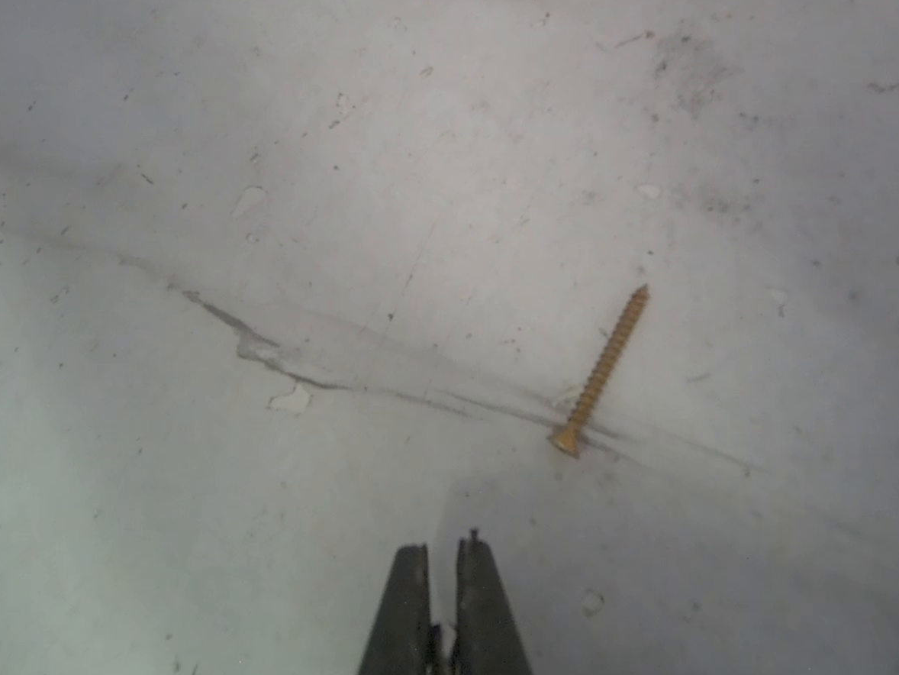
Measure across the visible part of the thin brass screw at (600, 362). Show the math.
Physical size ≈ 3.6 cm
Edges: (561, 450), (633, 292)
Size in the image = √((633 − 561)² + (450 − 292)²) = 174 px
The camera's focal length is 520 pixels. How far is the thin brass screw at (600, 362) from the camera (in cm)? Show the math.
Distance = focal length × physical size ÷ size in the image = 520 × 3.6 ÷ 174 = 10.8 cm
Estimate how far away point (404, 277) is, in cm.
12.9
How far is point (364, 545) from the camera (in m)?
0.112
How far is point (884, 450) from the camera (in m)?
0.098
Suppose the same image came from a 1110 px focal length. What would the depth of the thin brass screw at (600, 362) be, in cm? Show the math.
Distance = focal length × physical size ÷ size in the image = 1110 × 3.6 ÷ 174 = 23.0 cm
